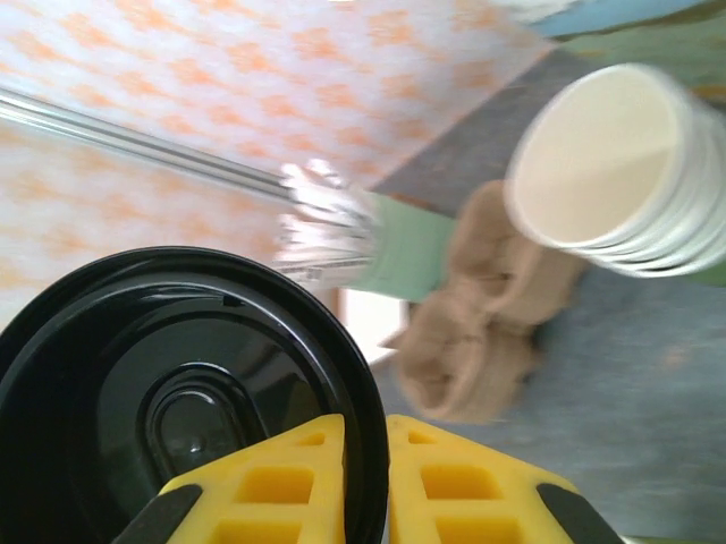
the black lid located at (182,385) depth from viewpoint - 106 mm.
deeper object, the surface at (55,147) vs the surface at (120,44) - The surface at (55,147).
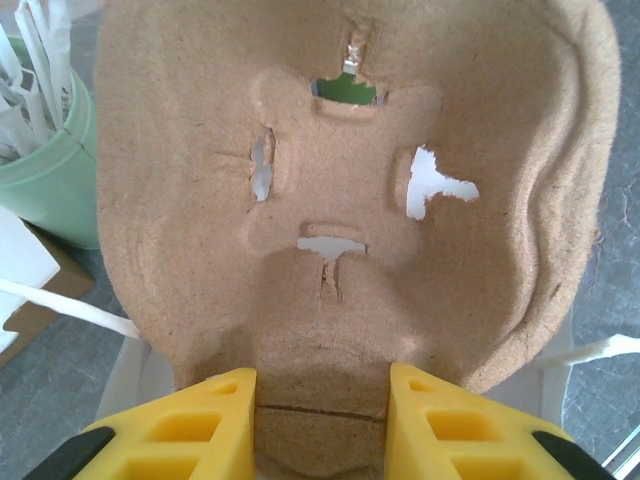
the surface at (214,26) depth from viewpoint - 86 mm.
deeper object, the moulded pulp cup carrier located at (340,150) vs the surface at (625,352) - The surface at (625,352).
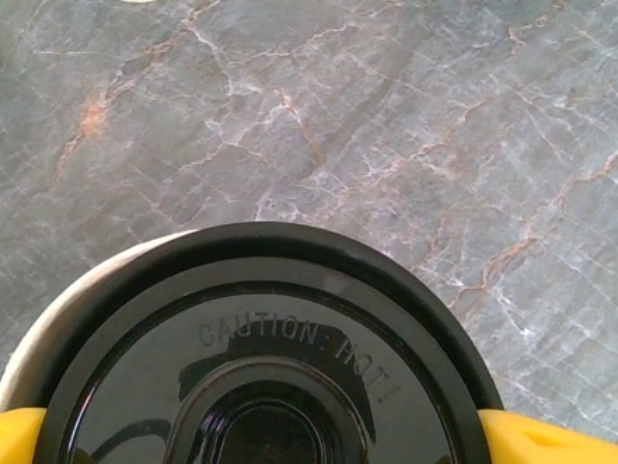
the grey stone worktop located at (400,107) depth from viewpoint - 246 mm.
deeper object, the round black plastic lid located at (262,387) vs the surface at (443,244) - The surface at (443,244).
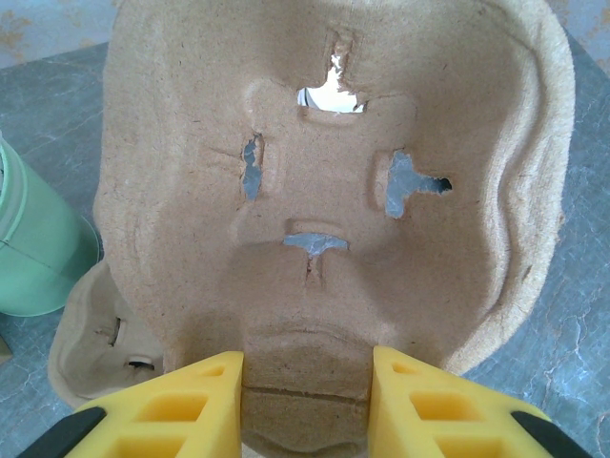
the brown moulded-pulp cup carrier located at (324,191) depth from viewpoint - 118 mm.
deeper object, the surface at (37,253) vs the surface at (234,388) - The surface at (37,253).
